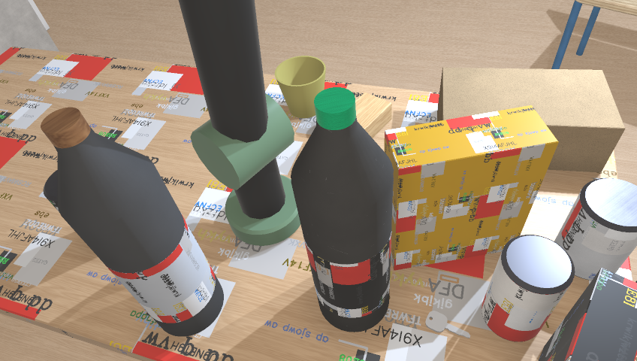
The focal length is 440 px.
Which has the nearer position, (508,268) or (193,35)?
(193,35)

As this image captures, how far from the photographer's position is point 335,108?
0.32 metres

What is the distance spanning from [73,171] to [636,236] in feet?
1.78

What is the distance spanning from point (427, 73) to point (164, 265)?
1.89 meters

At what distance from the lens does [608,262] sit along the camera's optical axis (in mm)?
501

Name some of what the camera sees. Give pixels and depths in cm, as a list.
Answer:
- can (526, 286): 41.4 cm
- key (442, 324): 51.6 cm
- bottle (345, 213): 35.1 cm

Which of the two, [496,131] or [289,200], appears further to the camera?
[289,200]

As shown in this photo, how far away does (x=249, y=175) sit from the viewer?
1.686 ft

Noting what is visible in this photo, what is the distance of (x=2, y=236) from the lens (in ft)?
2.23

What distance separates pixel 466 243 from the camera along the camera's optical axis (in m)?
0.55

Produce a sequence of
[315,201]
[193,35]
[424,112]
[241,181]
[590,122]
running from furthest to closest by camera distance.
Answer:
1. [424,112]
2. [590,122]
3. [241,181]
4. [193,35]
5. [315,201]

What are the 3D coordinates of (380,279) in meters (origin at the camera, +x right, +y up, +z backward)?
(0.064, -0.101, -0.454)

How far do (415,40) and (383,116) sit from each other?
5.668 feet

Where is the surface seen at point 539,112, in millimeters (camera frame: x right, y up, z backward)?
(306, 94, -613)

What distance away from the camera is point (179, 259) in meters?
0.45

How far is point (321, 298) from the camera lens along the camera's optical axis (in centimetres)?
50.0

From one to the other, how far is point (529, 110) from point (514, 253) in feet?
0.49

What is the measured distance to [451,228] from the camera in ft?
1.70
